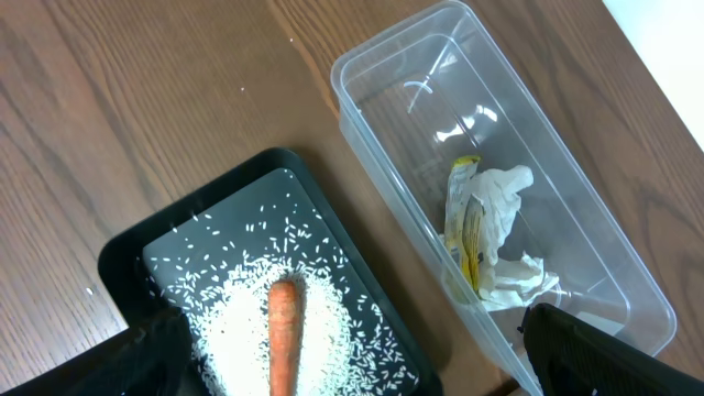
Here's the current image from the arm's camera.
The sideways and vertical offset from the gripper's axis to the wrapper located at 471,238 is 10 centimetres to the right and 9 centimetres down.
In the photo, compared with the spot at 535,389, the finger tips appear higher.
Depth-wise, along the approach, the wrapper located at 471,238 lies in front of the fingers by 18 centimetres.
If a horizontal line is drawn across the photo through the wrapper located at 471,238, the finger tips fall below it.
